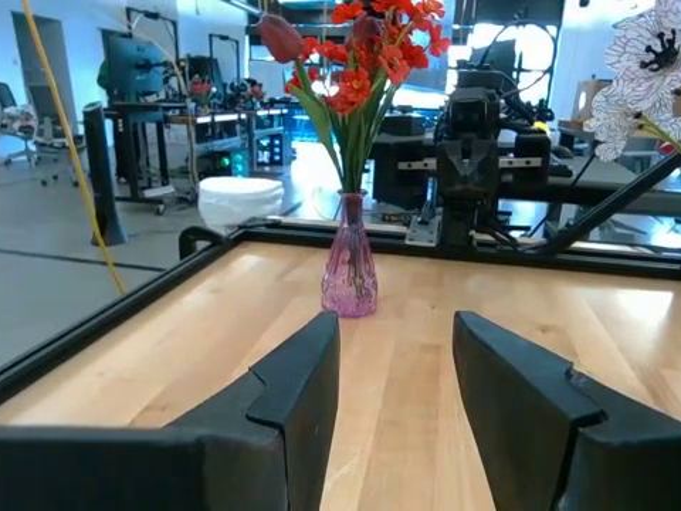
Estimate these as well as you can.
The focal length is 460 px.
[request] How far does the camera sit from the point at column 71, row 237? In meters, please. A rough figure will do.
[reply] 3.56 m.
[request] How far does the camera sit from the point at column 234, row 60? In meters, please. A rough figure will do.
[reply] 4.90 m.
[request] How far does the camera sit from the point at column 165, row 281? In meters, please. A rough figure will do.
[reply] 0.60 m.
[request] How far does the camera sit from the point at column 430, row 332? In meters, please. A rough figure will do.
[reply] 0.51 m.
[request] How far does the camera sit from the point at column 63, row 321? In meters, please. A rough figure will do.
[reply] 2.36 m.
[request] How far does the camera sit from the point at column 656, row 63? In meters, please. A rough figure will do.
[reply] 0.20 m.
